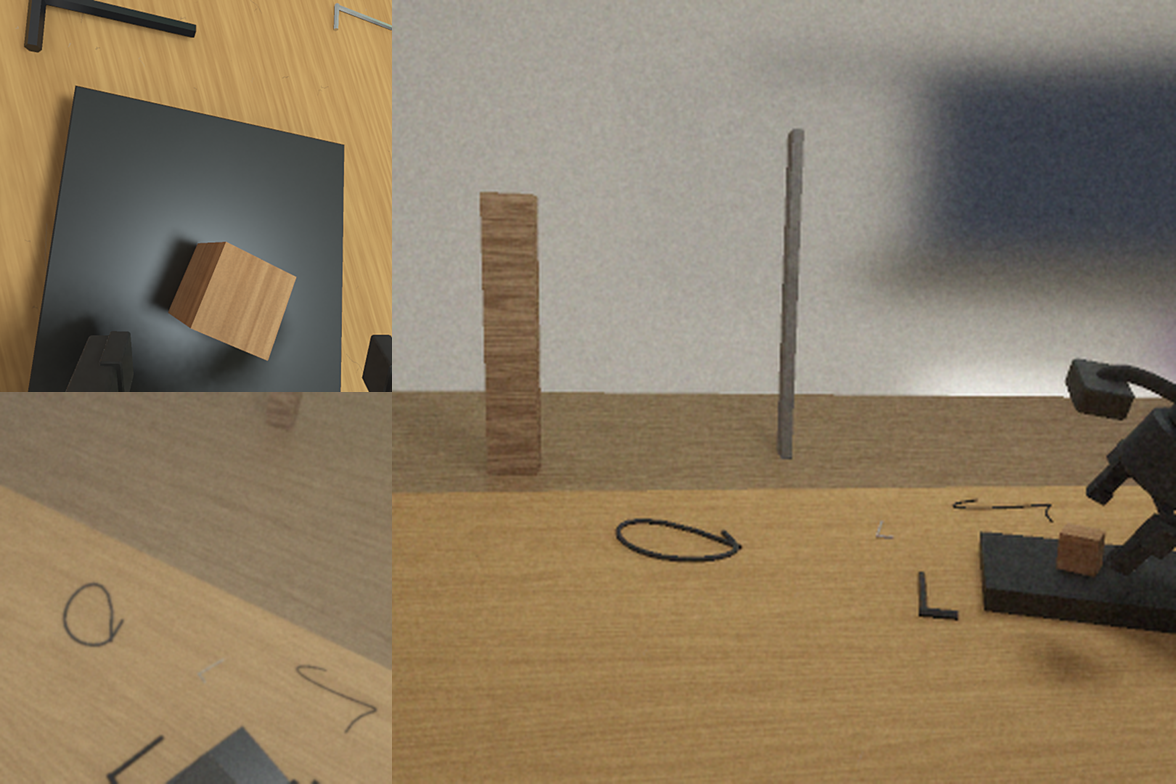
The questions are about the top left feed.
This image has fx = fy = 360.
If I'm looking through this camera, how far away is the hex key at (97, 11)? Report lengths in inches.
The hex key at (97, 11) sits 7.5 inches from the camera.
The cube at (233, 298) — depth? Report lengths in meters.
The camera is separated from the cube at (233, 298) by 0.138 meters.
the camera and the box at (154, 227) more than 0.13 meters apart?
yep
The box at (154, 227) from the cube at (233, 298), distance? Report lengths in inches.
Taking depth into account, the box at (154, 227) and the cube at (233, 298) are 2.0 inches apart.
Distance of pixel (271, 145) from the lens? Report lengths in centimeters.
In this image, the depth of pixel (271, 145) is roughly 19.3 centimeters.
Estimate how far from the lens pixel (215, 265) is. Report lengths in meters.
Measured from the camera, pixel (215, 265) is 0.139 meters away.
